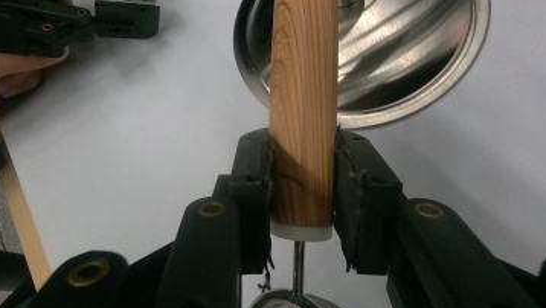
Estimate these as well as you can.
**Question:** how far is the spot at pixel (x=78, y=54) from the spot at pixel (x=519, y=163) in real life
(in cm) Use a full sentence.
**Answer:** The direct distance between the spot at pixel (x=519, y=163) and the spot at pixel (x=78, y=54) works out to 30.6 centimetres.

**Question:** how far is the spot at pixel (x=472, y=3) from the spot at pixel (x=156, y=20) in real life
(in cm) Use a full sentence.
**Answer:** The direct distance between the spot at pixel (x=156, y=20) and the spot at pixel (x=472, y=3) works out to 19.4 centimetres.

**Question:** how far is the spot at pixel (x=38, y=139) from the spot at pixel (x=545, y=139) in real life
(in cm) Use a full sentence.
**Answer:** The direct distance between the spot at pixel (x=545, y=139) and the spot at pixel (x=38, y=139) works out to 31.9 centimetres.

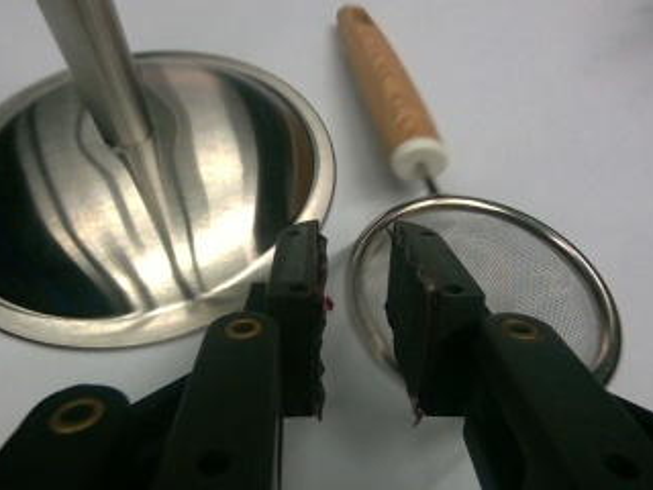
**Question:** how far is the spot at pixel (x=611, y=370) from the spot at pixel (x=311, y=331) in real life
(in cm) Use a full sentence.
**Answer:** The direct distance between the spot at pixel (x=311, y=331) and the spot at pixel (x=611, y=370) works out to 10.8 centimetres.

**Question:** how far is the strainer at (x=492, y=274) from the spot at pixel (x=545, y=39) in real life
(in cm) Use a full sentence.
**Answer:** The direct distance between the spot at pixel (x=545, y=39) and the strainer at (x=492, y=274) works out to 15.7 centimetres.

**Question:** how far is the spot at pixel (x=441, y=325) from the spot at pixel (x=472, y=225) in real life
(in cm) Use a full sentence.
**Answer:** The direct distance between the spot at pixel (x=472, y=225) and the spot at pixel (x=441, y=325) works out to 9.6 centimetres.

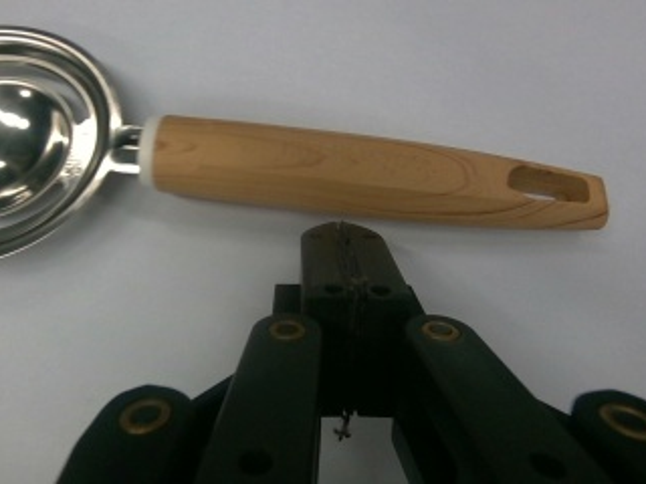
**Question:** how far is the spot at pixel (x=396, y=148) from the wooden handle at (x=372, y=172) in real life
(in cm) Use a full sentence.
**Answer:** The direct distance between the wooden handle at (x=372, y=172) and the spot at pixel (x=396, y=148) works out to 1.0 centimetres.

**Question:** how far is the spot at pixel (x=600, y=285) from the spot at pixel (x=568, y=222) in real life
(in cm) Use a full sentence.
**Answer:** The direct distance between the spot at pixel (x=568, y=222) and the spot at pixel (x=600, y=285) works out to 2.3 centimetres.

**Question:** how far is the spot at pixel (x=501, y=271) from the spot at pixel (x=638, y=124) in real life
(in cm) Use a full sentence.
**Answer:** The direct distance between the spot at pixel (x=638, y=124) and the spot at pixel (x=501, y=271) works out to 7.6 centimetres.

